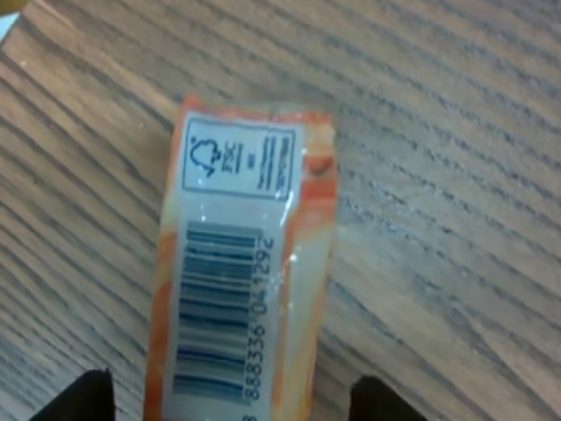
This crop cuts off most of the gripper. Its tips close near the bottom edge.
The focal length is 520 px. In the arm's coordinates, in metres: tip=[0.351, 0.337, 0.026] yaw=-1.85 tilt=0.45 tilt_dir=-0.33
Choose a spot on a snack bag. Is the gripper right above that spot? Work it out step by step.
Snack bag: at (247, 228)
Going straight down, the gripper lands at: (235, 401)
Gap right in the picture ≈ 0.001 m
Gap up in the picture ≈ 0.032 m
Picture right, in the arm's axes = (cos(yaw), sin(yaw)) = (cos(-1.85), sin(-1.85)) = (-0.276, -0.961)
Picture up, in the arm's axes = (-sin(yaw), cos(yaw)) = (0.961, -0.276)
Move = gap right * picture right + gap up * picture up = 0.001 * (-0.276, -0.961) + 0.032 * (0.961, -0.276) = (0.030, -0.010) m
New position = tip + move = (0.351, 0.337) + (0.030, -0.010) = (0.381, 0.327) m
Length of the move = sqrt(0.030^2 + (-0.010)^2) = 0.032 m
Lined up (within 0.02 m)? 0.032 >= 0.02, so no
